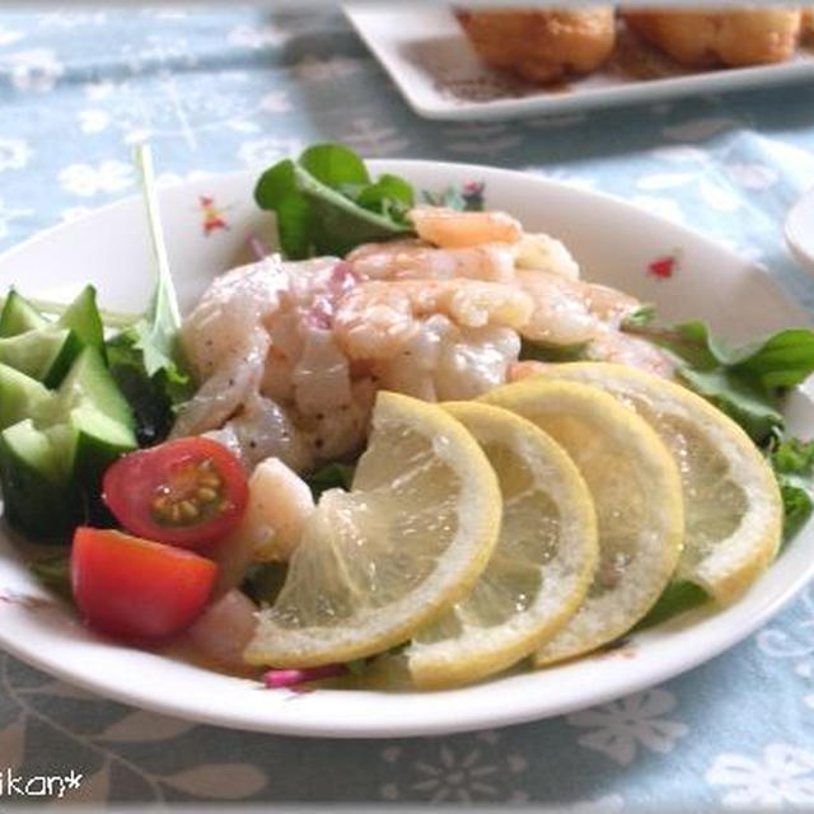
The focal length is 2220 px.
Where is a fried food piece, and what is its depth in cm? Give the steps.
Location: (719, 34)
Opposite edges: (627, 24), (796, 37)
Apparent size = sqrt((796 - 627)^2 + (37 - 24)^2) = 169 px
Real size ≈ 4.8 cm
Depth = focal length * real size / apparent size = 2220 * 4.8 / 169 = 63.1 cm
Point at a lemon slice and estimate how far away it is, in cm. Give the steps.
Location: (617, 504)
Opposite edges: (584, 384), (632, 623)
Apparent size = sqrt((632 - 584)^2 + (623 - 384)^2) = 244 px
Real size ≈ 4.5 cm
Depth = focal length * real size / apparent size = 2220 * 4.5 / 244 = 40.9 cm
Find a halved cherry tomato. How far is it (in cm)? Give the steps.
Location: (178, 491)
Opposite edges: (103, 492), (247, 491)
Apparent size = sqrt((247 - 103)^2 + (492 - 491)^2) = 144 px
Real size ≈ 2.7 cm
Depth = focal length * real size / apparent size = 2220 * 2.7 / 144 = 41.6 cm
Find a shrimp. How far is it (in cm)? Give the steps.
Location: (415, 302)
Opposite edges: (333, 324), (527, 296)
Apparent size = sqrt((527 - 333)^2 + (324 - 296)^2) = 196 px
Real size ≈ 4.0 cm
Depth = focal length * real size / apparent size = 2220 * 4.0 / 196 = 45.3 cm
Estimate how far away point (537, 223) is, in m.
0.53
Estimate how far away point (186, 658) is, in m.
0.41
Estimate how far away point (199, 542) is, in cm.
42.1
